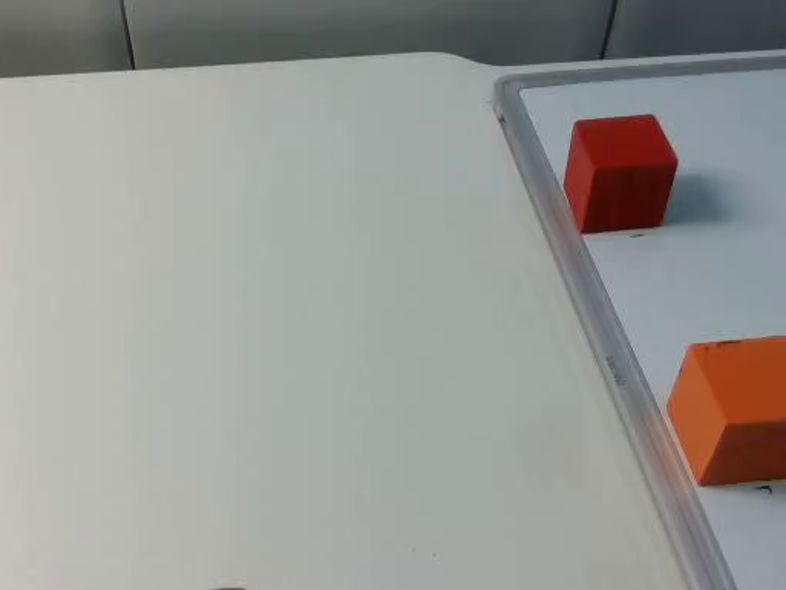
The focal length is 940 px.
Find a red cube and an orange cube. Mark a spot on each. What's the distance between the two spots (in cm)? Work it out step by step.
Red cube: pixel (621, 169), depth ≈ 55.3 cm
Orange cube: pixel (727, 406), depth ≈ 43.3 cm
Gap across the image ≈ 13.6 cm
Depth gap = 55.3 − 43.3 = 12.0 cm
Total distance = √(gap across the image² + depth gap²) = √(13.6² + 12.0²) = 18.1 cm
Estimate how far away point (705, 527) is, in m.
0.448
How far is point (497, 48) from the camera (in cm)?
80.5
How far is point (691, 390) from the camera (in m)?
0.462
